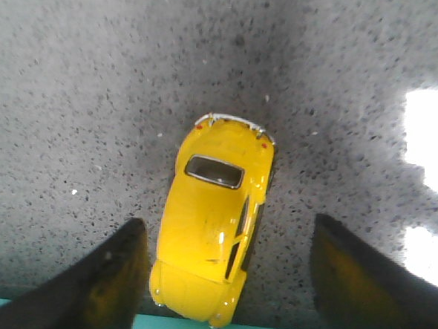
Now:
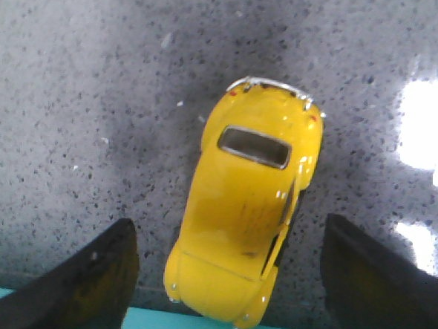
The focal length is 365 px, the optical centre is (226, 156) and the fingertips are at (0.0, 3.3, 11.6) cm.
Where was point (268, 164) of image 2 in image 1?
[225, 185]
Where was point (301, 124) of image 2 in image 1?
[254, 151]
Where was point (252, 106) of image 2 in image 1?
[213, 137]
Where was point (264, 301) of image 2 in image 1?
[234, 302]
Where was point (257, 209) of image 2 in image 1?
[216, 223]
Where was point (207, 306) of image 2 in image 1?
[185, 308]
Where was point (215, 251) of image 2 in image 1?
[186, 257]
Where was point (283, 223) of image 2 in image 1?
[242, 233]
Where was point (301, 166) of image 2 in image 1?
[254, 185]
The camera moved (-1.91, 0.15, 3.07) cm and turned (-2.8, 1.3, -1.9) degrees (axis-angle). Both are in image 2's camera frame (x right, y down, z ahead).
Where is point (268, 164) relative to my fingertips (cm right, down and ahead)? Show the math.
In image 1: (225, 185)
Lens distortion: small
With the camera's turn undone = (225, 185) rotated by (2.8, -1.3, 1.9) degrees = (216, 167)
Parallax in x = 216 - 268 = -52 px
Pixels from centre = 216 - 226 = -10 px
Depth = (focal length × move right - pixels from centre × move ahead) / parallax = (365 × (-1.91) - (-10) × 3.07) / (-52) = (-697.15 - (-30.7)) / (-52) = -666.45 / (-52) = 12.8 cm
Right of the camera = (x - centre x) × depth / focal length = (268 - 226) × 12.8 / 365 = 1.5 cm
Down from the camera = (y - centre y) × depth / focal length = (164 - 156) × 12.8 / 365 = 0.3 cm
From the fingertips = (right, down, depth) - fingertips = (1.5, 0.3, 12.8) - (0.0, 3.3, 11.6) = (1.5, -3.0, 1.2) cm
Between the fingers? no
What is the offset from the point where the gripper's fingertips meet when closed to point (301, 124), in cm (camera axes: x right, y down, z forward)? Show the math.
In image 1: (254, 151)
Lens distortion: small
With the camera's turn undone = (254, 151) rotated by (2.8, -1.3, 1.9) degrees = (246, 134)
Parallax in x = 246 - 301 = -55 px
Pixels from centre = 246 - 226 = 20 px
Depth = (focal length × move right - pixels from centre × move ahead) / parallax = (365 × (-1.91) - 20 × 3.07) / (-55) = (-697.15 - 61.4) / (-55) = -758.55 / (-55) = 13.8 cm
Right of the camera = (x - centre x) × depth / focal length = (301 - 226) × 13.8 / 365 = 2.8 cm
Down from the camera = (y - centre y) × depth / focal length = (124 - 156) × 13.8 / 365 = -1.2 cm
From the fingertips = (right, down, depth) - fingertips = (2.8, -1.2, 13.8) - (0.0, 3.3, 11.6) = (2.8, -4.5, 2.2) cm
Between the fingers? no
